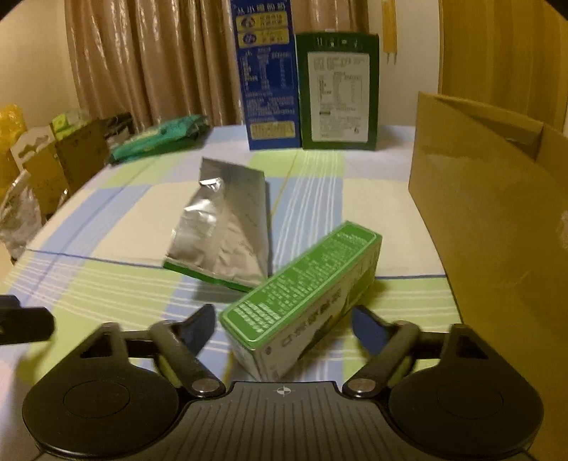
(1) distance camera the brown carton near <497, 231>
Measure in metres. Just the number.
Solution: 0.119
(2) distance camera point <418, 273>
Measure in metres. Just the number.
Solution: 0.207
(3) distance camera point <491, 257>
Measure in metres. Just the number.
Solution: 0.127
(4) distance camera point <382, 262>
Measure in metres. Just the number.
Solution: 0.221
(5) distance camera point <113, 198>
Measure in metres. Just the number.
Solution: 0.363
